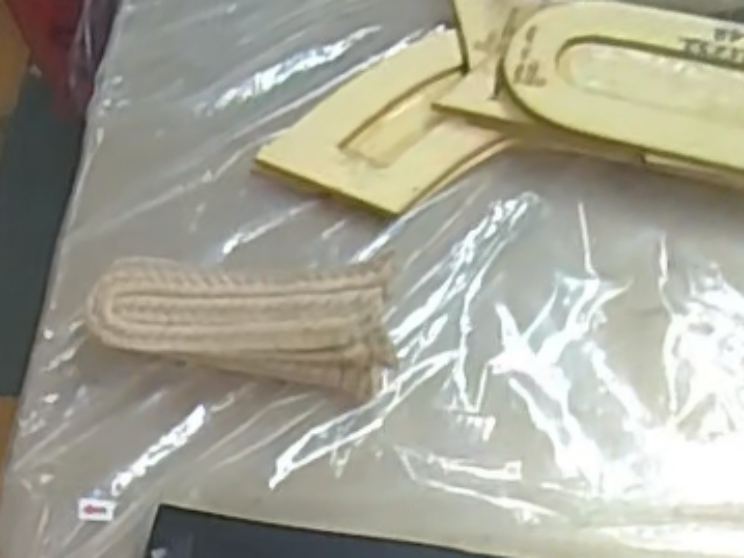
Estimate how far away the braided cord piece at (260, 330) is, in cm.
40.3
